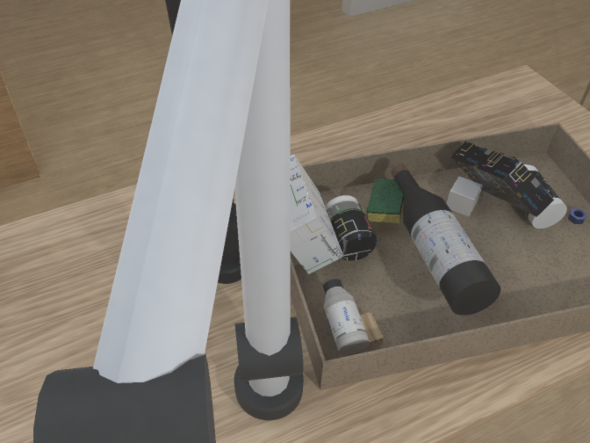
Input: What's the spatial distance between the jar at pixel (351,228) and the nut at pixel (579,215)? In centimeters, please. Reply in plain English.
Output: I'd say 44.5 centimeters.
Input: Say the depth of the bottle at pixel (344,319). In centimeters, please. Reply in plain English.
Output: It's 89.8 centimeters away.
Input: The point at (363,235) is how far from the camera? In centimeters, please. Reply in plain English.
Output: It's about 100.4 centimeters away.
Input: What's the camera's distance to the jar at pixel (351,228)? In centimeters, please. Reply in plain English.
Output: Looks like 100.9 centimeters.
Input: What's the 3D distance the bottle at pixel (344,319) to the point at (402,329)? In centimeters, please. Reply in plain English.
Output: About 11.7 centimeters apart.
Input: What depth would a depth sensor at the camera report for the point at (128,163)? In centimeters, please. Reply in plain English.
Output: The depth is 250.8 centimeters.
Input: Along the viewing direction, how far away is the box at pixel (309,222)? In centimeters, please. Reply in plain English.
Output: Roughly 89.3 centimeters.
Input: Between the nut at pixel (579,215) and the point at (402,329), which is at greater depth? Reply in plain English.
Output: the nut at pixel (579,215)
